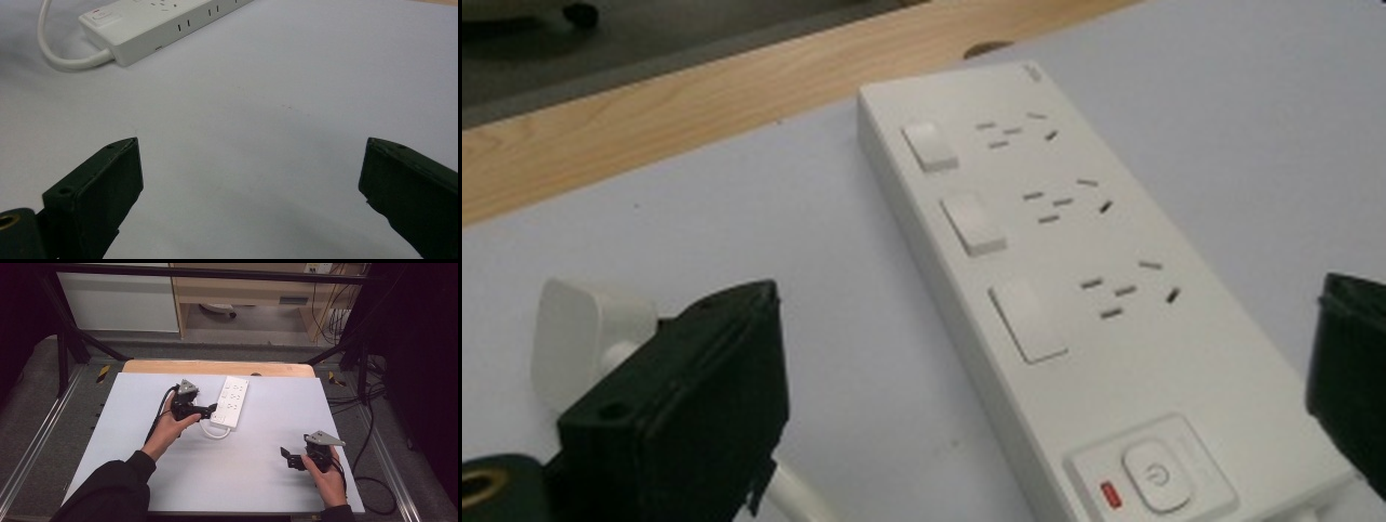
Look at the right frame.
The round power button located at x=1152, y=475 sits 15.9 cm from the camera.
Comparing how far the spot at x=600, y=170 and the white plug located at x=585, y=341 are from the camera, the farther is the spot at x=600, y=170.
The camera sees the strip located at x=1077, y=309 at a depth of 19.7 cm.
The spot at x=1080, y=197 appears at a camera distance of 23.3 cm.
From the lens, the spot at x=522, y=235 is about 25.1 cm away.
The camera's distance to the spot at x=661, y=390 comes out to 6.8 cm.
